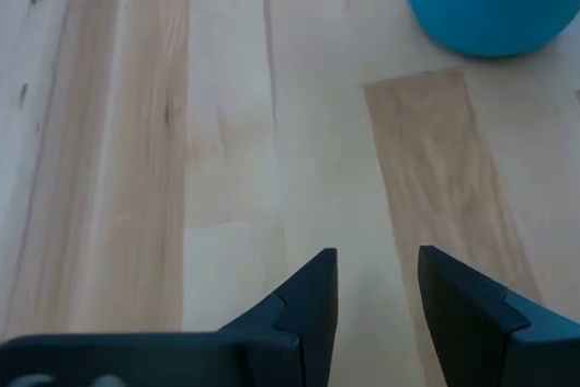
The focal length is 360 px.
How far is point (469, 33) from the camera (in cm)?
15.2
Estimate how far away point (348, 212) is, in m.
0.15
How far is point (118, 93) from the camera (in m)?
0.19
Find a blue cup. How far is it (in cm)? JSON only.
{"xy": [484, 27], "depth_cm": 14.8}
